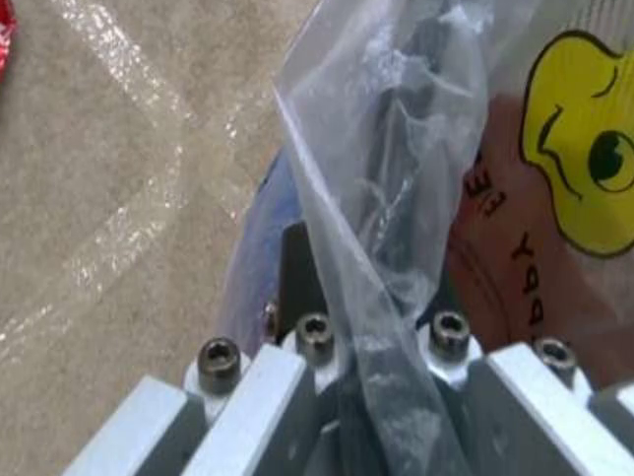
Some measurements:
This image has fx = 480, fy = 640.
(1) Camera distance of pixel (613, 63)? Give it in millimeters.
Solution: 169 millimeters
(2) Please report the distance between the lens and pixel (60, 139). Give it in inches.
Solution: 18.6 inches
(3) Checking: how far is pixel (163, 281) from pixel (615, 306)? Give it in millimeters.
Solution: 367 millimeters
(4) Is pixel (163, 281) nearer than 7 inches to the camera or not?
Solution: no
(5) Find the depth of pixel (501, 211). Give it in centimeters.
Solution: 19.8 centimeters
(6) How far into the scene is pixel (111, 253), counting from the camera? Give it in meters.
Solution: 0.450 meters
